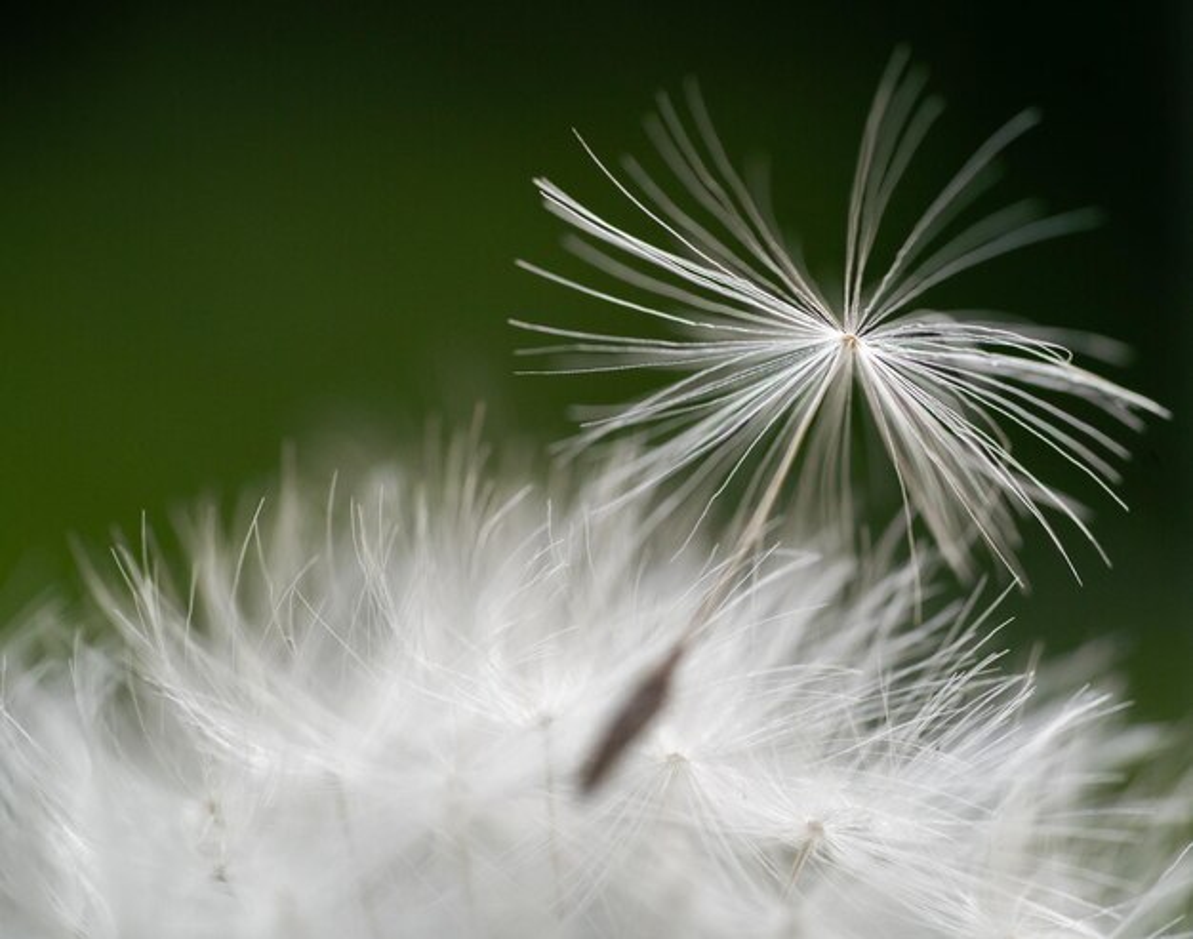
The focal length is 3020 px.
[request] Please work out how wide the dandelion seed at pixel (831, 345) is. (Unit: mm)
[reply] 11 mm
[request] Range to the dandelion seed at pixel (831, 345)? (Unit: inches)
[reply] 2.1 in
